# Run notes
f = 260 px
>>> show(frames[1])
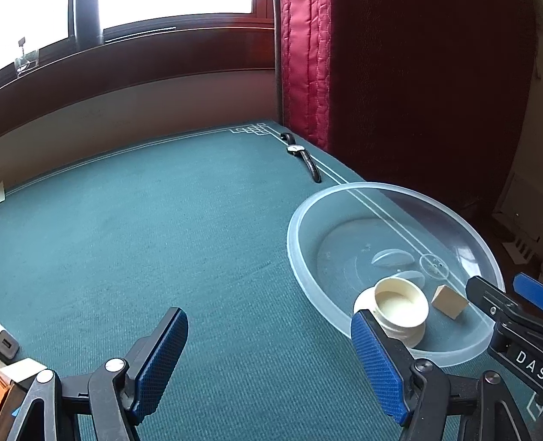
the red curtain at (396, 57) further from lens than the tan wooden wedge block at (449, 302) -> Yep.
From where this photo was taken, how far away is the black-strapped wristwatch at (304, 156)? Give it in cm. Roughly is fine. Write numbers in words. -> Thirty-nine centimetres.
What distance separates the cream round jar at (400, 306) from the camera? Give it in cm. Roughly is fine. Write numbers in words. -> Nineteen centimetres.
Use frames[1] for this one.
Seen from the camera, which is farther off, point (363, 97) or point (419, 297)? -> Point (363, 97).
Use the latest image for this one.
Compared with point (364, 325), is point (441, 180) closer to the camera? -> Nope.
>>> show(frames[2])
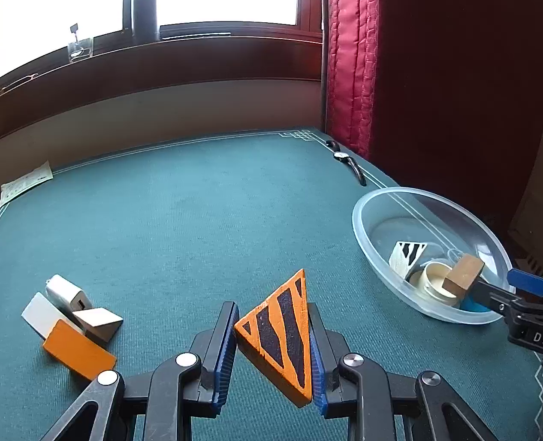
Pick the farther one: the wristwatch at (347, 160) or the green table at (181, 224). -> The wristwatch.
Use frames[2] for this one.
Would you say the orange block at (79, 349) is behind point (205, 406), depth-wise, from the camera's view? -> Yep.
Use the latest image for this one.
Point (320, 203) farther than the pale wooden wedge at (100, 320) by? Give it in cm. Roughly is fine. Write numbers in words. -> Nineteen centimetres.
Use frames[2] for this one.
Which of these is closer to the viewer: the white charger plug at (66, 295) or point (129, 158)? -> The white charger plug at (66, 295).
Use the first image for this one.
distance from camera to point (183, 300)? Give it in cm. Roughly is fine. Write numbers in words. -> Twenty centimetres.
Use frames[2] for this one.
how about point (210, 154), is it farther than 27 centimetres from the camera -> Yep.
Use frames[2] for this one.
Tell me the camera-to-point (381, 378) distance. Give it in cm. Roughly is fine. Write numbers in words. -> Six centimetres.
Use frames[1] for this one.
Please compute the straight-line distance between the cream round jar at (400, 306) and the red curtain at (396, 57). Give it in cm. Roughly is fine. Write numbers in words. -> Forty-five centimetres.
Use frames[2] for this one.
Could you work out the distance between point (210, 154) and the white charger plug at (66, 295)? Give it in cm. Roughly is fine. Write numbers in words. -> Thirty-six centimetres.
